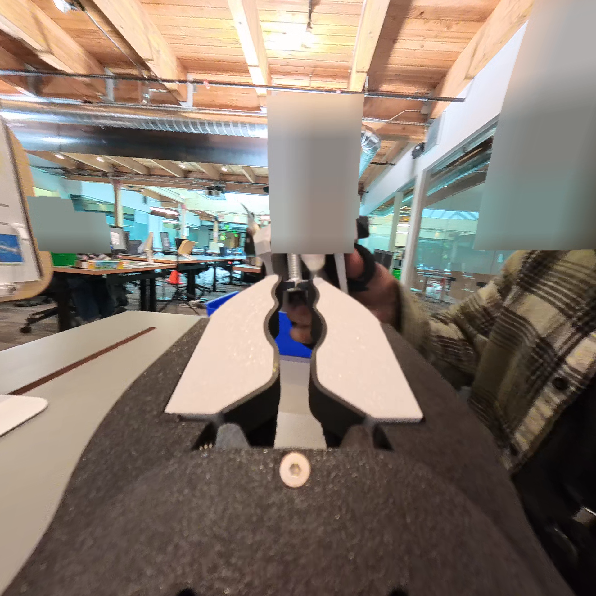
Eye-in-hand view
For the log: distance between the silver bolt at x=293, y=269 and point x=191, y=141? -> ~4.92 m.
In three-dimensional space, how far apart are point x=399, y=326 and point x=412, y=42? -> ~3.84 m.
How far does the camera sit from the silver bolt at x=293, y=269? -> ~0.14 m.
What is the depth value of point x=399, y=326? -> ~0.31 m.
